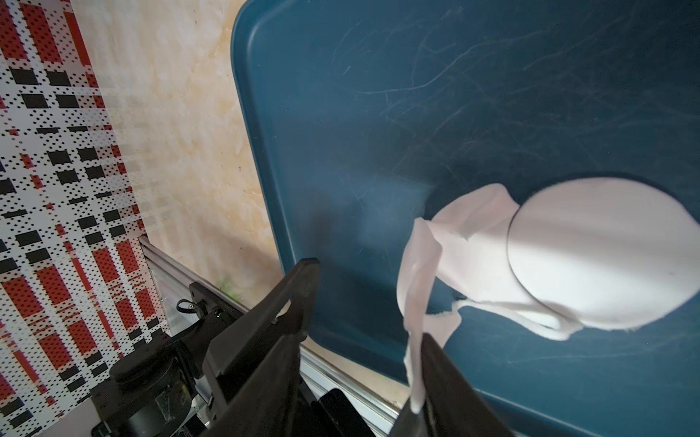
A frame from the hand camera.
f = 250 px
What left-right shift would put the TCP in line with the round white dumpling wrapper at (606, 257) (centimeters)? No need to be exact. Format: JSON Count right as positive.
Answer: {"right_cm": 11}
In the eye-in-hand camera, how far vertically is the blue tray at (379, 113) from the gripper's approach line (centimeters)? No need to be exact. Format: JSON Use signs: + is up.
Answer: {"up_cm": 7}
Along the line the hand is pointing, how far ahead of the fingertips does the blue tray at (379, 113) lie (centimeters)? No need to be exact. Format: JSON
Answer: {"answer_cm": 9}
